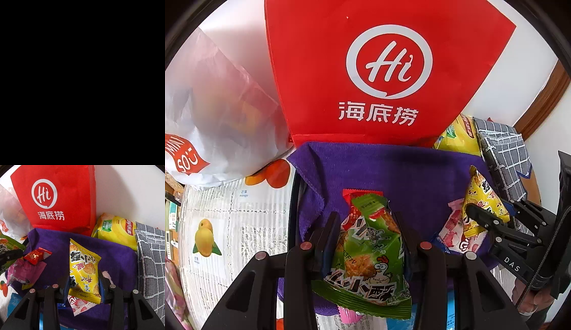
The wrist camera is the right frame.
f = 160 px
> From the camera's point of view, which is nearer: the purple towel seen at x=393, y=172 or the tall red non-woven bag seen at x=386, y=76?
tall red non-woven bag
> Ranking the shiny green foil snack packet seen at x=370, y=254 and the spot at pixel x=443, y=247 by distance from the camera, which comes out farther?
spot at pixel x=443, y=247
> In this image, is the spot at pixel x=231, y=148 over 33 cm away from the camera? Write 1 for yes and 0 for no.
0
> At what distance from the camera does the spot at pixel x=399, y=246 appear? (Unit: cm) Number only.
8.1
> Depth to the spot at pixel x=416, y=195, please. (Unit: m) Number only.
0.223
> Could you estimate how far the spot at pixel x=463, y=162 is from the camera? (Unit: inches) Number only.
9.6
